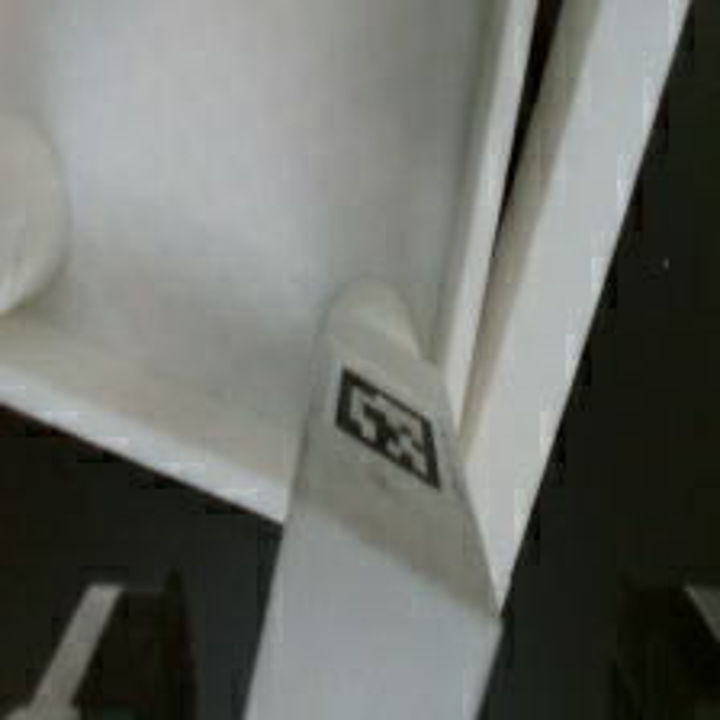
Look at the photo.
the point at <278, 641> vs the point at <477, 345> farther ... point at <477, 345>
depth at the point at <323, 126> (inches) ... 6.1
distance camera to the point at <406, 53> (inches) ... 6.0
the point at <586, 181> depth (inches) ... 5.2
